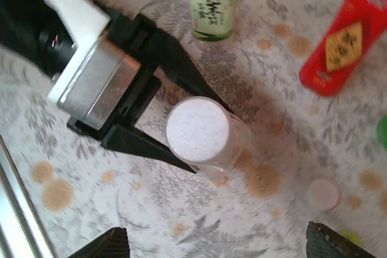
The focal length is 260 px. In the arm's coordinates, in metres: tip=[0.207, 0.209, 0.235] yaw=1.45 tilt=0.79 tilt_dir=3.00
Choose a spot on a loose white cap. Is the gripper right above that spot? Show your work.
Loose white cap: at (324, 193)
Going straight down, the gripper lands at: (213, 238)
Offset right in the image ≈ 0.139 m
Offset up in the image ≈ 0.051 m
Image right, in the arm's axes = (cos(yaw), sin(yaw)) = (cos(1.45), sin(1.45)) = (0.121, 0.993)
Image up, in the arm's axes = (-sin(yaw), cos(yaw)) = (-0.993, 0.121)
Move = offset right × image right + offset up × image up = 0.139 × (0.121, 0.993) + 0.051 × (-0.993, 0.121) = (-0.034, 0.144) m
Target = tip + move = (0.207, 0.209) + (-0.034, 0.144) = (0.173, 0.353) m
Distance to move = √((-0.034)² + 0.144²) = 0.148 m
Lined up (within 0.02 m)? 0.148 ≥ 0.02, so no
